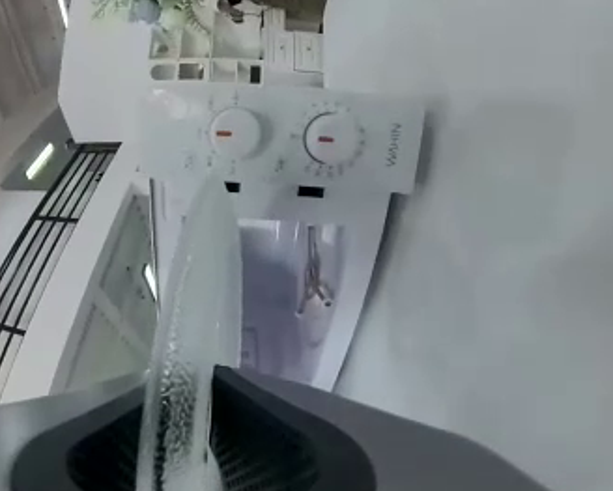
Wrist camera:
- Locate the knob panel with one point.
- (277, 140)
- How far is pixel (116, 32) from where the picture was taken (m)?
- 2.25 m
